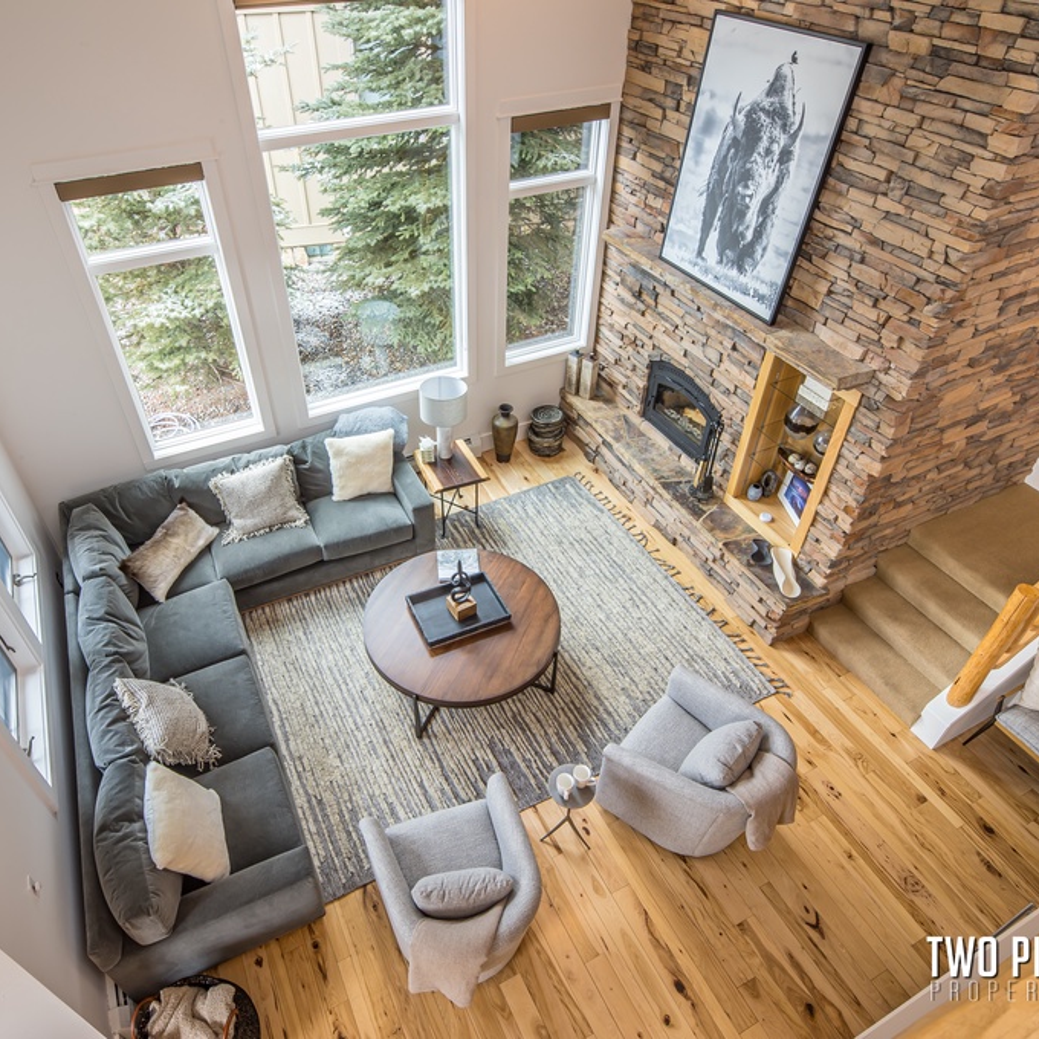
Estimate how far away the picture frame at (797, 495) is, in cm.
483.6
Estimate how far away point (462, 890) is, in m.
2.803
